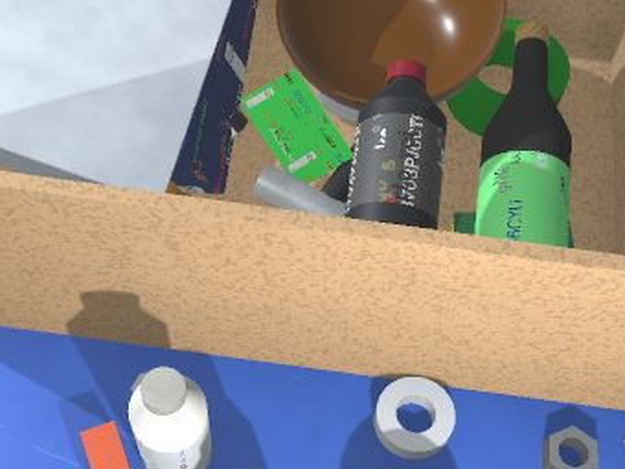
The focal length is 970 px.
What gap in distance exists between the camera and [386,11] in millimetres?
883

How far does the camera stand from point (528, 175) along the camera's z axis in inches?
30.85

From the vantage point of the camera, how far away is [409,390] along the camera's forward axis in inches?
30.31

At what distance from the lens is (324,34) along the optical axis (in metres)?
0.87

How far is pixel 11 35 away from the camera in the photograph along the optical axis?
676mm

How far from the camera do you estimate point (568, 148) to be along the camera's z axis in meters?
0.82

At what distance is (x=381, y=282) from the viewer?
0.66 m

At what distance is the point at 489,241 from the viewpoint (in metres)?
0.61

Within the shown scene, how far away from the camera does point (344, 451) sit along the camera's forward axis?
76.1cm
